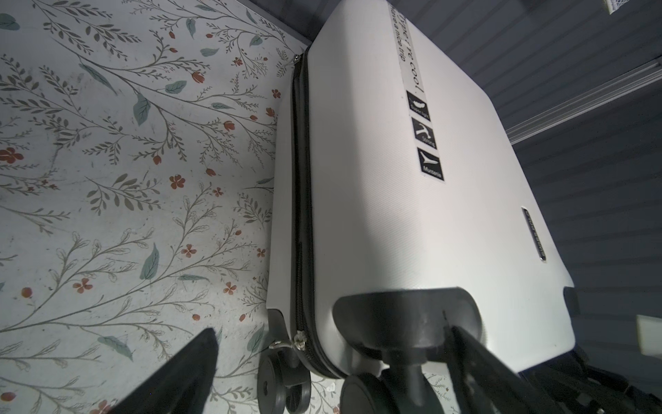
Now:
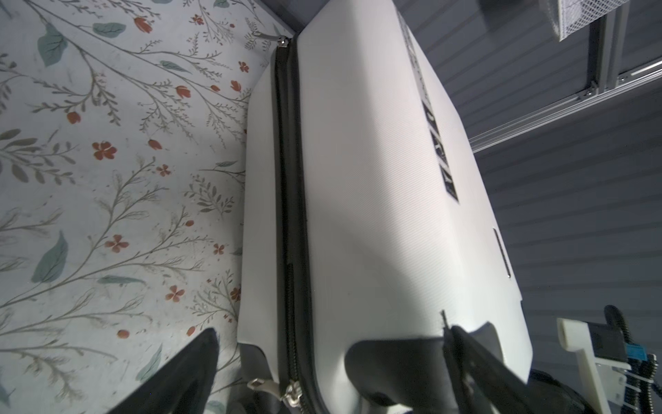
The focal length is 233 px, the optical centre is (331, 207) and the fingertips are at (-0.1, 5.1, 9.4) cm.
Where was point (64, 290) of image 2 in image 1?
[158, 284]
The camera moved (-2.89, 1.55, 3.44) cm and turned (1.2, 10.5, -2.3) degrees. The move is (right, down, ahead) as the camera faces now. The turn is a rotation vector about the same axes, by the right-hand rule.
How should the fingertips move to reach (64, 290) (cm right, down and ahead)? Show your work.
Same point in image 1: (158, 284)
Lens distortion: small, but non-square pixels can throw off triangulation
Depth: about 17.1 cm
Right of the camera: about -19.7 cm
Down from the camera: about 5.7 cm
From the fingertips = (right, down, depth) - fingertips = (-19.7, 5.7, 17.1) - (-0.1, 5.1, 9.4) = (-19.6, 0.6, 7.7) cm
Would the fingertips close on that exact spot? no
